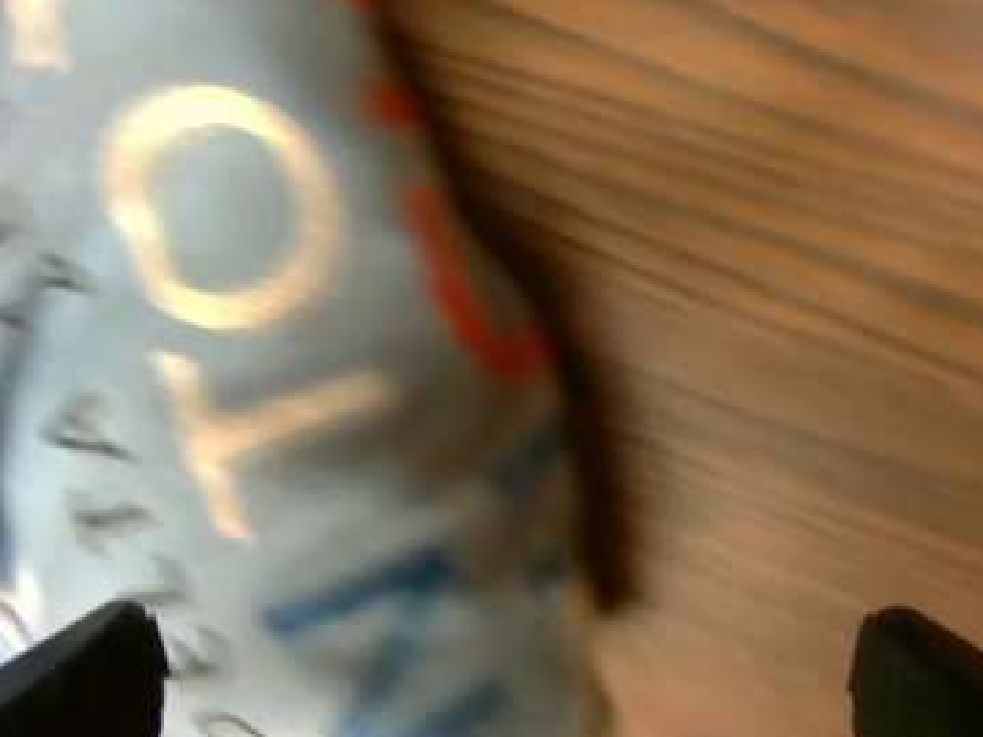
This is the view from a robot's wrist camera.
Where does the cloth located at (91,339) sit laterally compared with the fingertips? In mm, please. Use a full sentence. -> To be in line with the cloth, the fingertips should slide 66 mm to the left.
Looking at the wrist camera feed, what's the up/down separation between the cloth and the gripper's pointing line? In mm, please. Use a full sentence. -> Aligning the fingers with the cloth, as seen in the wrist camera, takes a vertical move of 11 mm up.
